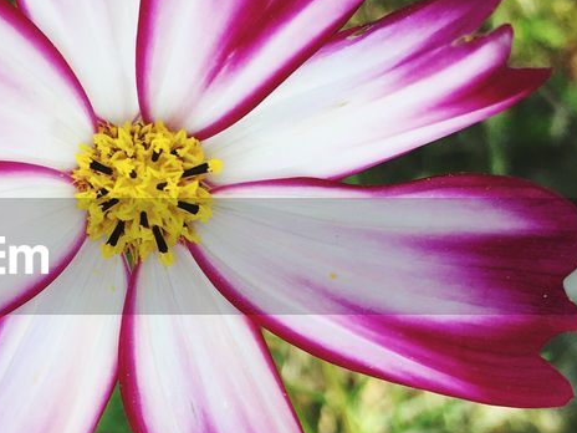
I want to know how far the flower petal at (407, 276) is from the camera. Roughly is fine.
0.11 meters
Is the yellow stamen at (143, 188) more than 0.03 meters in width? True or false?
false
